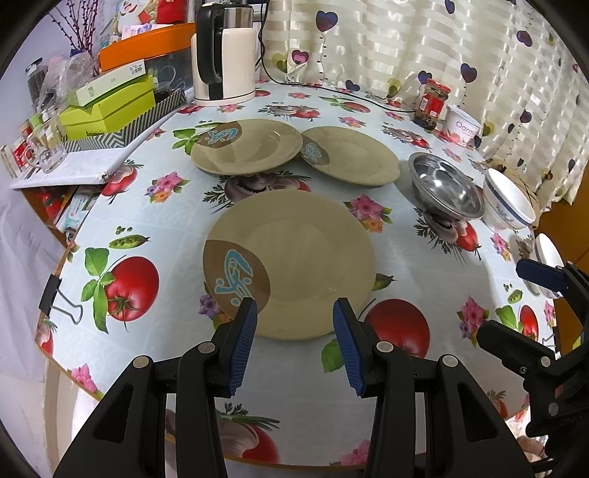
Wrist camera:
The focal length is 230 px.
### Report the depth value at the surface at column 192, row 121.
347 millimetres

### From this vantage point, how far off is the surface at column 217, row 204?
232 millimetres

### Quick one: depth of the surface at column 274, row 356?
154 millimetres

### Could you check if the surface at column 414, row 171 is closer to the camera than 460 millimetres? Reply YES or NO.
YES

